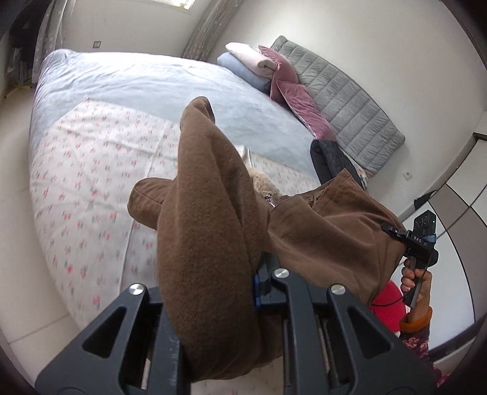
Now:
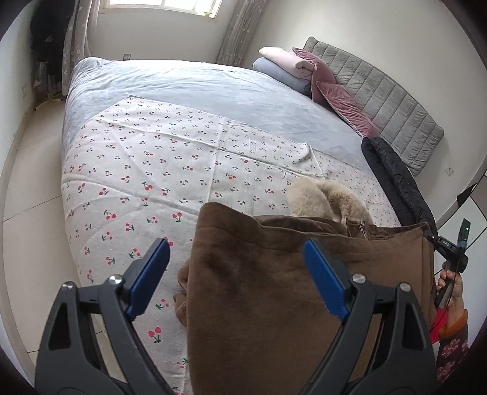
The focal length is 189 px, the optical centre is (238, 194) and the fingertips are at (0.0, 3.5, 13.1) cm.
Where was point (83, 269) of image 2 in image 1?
[49, 258]
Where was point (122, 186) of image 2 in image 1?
[75, 192]
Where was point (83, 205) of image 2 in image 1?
[47, 207]
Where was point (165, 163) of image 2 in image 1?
[109, 171]
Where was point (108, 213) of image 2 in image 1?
[65, 214]
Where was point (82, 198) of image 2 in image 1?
[47, 202]
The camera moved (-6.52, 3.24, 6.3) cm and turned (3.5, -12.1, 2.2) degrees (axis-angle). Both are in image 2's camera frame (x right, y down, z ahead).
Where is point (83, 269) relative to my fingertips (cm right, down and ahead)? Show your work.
In image 1: (49, 258)
Lens distortion: too large to triangulate
Estimated depth ≈ 14.0 cm
Right of the camera ≈ -16.7 cm
Down from the camera ≈ 8.1 cm
Offset = (right, down, depth) − fingertips = (-16.7, 8.1, 14.0) − (0.0, 3.5, 13.1) = (-16.7, 4.6, 0.9) cm
Between the fingers? no
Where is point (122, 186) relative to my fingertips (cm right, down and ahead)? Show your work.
In image 1: (75, 192)
Lens distortion: too large to triangulate
Estimated depth ≈ 22.0 cm
Right of the camera ≈ -15.6 cm
Down from the camera ≈ -1.1 cm
Offset = (right, down, depth) − fingertips = (-15.6, -1.1, 22.0) − (0.0, 3.5, 13.1) = (-15.6, -4.6, 8.9) cm
Between the fingers? no
